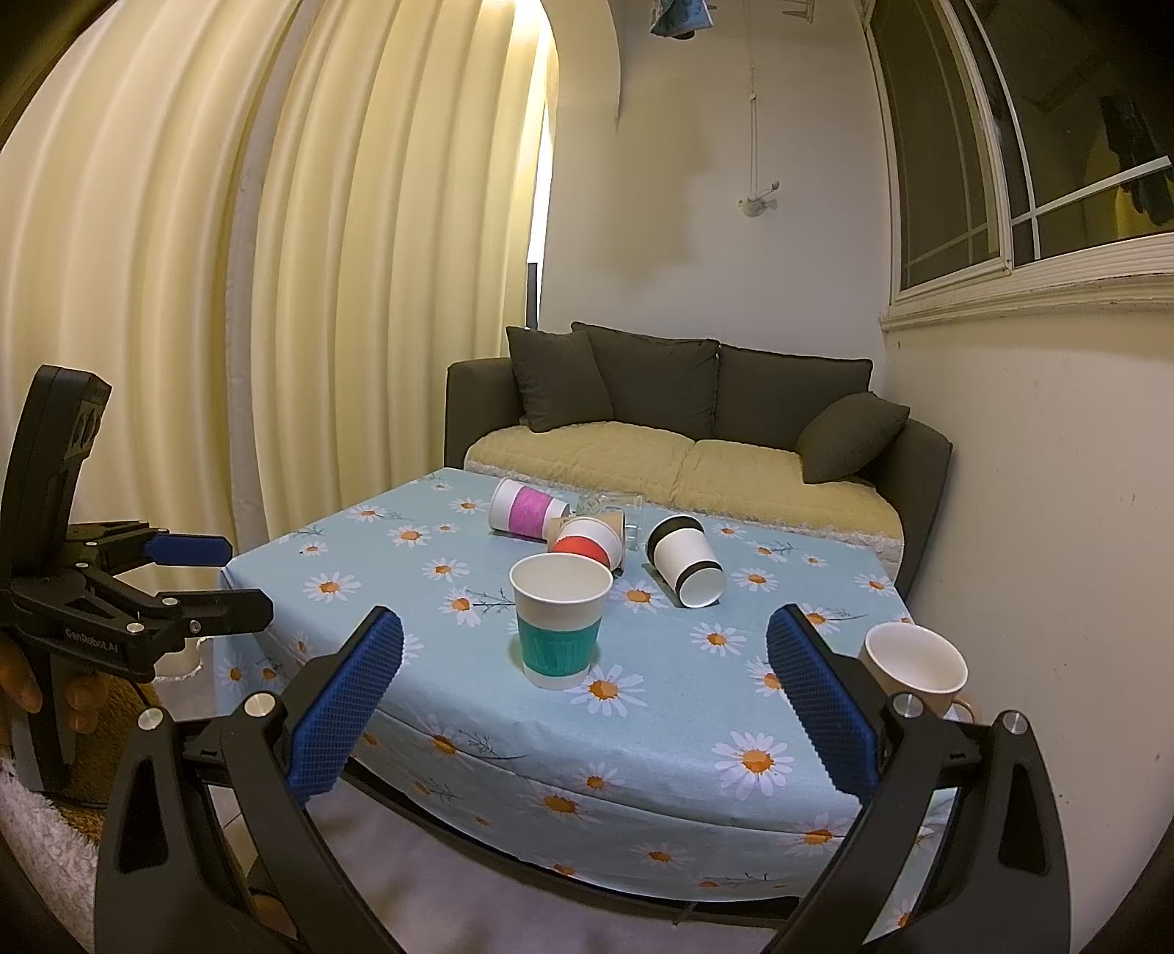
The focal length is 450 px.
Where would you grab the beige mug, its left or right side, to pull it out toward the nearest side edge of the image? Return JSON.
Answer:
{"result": "right"}
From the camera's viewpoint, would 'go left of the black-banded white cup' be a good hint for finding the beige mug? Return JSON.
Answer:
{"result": "no"}
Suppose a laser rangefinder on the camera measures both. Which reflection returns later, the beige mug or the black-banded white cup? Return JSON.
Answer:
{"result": "the black-banded white cup"}
